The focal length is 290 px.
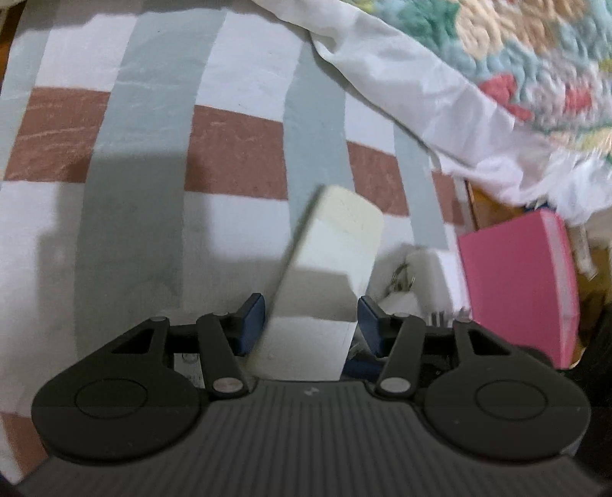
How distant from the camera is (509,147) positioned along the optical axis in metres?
0.339

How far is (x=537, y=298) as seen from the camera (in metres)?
0.217

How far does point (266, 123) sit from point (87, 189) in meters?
0.136

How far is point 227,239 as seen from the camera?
0.167m

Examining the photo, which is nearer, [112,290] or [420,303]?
[112,290]

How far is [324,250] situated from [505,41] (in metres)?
0.266

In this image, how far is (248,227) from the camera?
0.578ft

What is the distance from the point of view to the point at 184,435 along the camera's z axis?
4.4 cm

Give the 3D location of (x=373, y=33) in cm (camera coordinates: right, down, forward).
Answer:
(5.3, -16.7, 18.8)

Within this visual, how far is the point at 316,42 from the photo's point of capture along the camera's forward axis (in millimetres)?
199

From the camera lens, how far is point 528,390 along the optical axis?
4.7cm

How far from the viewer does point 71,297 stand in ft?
0.359

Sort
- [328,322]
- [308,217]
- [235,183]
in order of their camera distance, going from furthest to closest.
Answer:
1. [308,217]
2. [235,183]
3. [328,322]

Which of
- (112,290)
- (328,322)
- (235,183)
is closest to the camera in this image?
(112,290)

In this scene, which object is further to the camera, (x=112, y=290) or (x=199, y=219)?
(x=199, y=219)

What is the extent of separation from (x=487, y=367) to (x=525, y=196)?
0.531 metres

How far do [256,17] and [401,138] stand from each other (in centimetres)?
19.8

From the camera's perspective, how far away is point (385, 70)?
0.217m

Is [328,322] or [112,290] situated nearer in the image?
[112,290]

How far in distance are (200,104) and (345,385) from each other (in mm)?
193

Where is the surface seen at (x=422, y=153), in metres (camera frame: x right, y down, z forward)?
(0.136, -0.098, 0.313)

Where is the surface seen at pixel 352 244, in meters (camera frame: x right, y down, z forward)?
(0.029, 0.005, 0.187)

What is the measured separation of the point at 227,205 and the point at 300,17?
0.497ft
